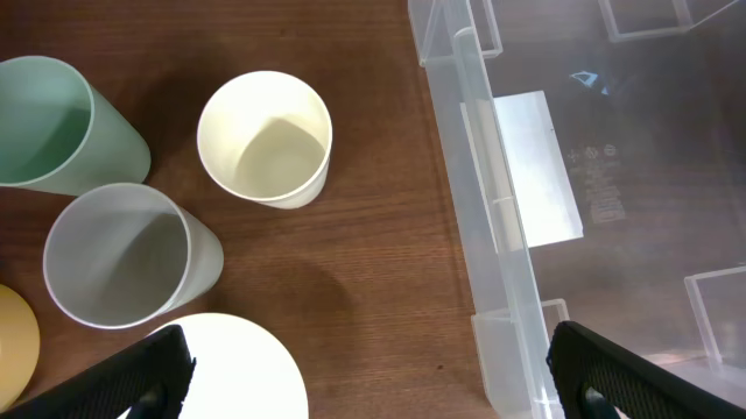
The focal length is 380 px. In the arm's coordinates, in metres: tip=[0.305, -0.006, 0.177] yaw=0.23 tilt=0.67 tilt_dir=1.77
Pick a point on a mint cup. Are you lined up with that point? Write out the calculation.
Mint cup: at (97, 151)
Spot straight below the gripper: (365, 309)
Offset right in the picture: about -0.160 m
Offset up in the picture: about 0.091 m
Picture right, in the arm's axes = (cos(yaw), sin(yaw)) = (cos(0.23), sin(0.23)) = (0.974, 0.228)
Picture up, in the arm's axes = (-sin(yaw), cos(yaw)) = (-0.228, 0.974)
Move = offset right * picture right + offset up * picture up = -0.160 * (0.974, 0.228) + 0.091 * (-0.228, 0.974) = (-0.177, 0.052) m
Target = tip + move = (0.305, -0.006) + (-0.177, 0.052) = (0.128, 0.046) m
Distance to move = sqrt((-0.177)^2 + 0.052^2) = 0.184 m
Lined up (within 0.02 m)? 0.184 >= 0.02, so no
